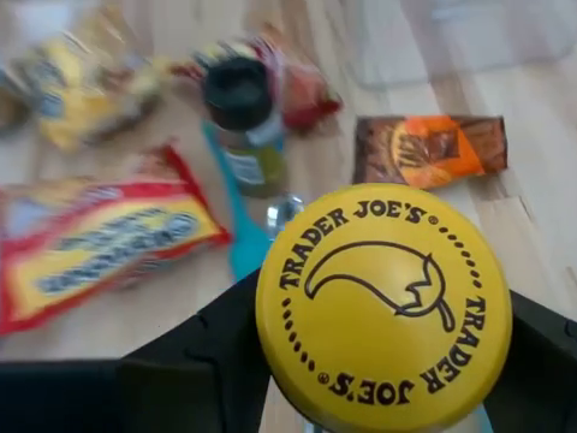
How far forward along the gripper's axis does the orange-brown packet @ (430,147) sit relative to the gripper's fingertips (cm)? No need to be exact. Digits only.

23

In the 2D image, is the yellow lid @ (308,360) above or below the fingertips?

Below.

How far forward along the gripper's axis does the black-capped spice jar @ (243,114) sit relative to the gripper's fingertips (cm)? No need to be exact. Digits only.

15

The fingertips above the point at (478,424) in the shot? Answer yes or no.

Yes.

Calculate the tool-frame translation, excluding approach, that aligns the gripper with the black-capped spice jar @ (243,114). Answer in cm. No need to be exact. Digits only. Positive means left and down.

(7, -3)

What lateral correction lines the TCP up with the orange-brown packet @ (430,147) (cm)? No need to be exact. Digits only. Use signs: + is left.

-7

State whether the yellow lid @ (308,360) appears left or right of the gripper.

left

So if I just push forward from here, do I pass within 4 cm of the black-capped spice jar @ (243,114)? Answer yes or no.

No.

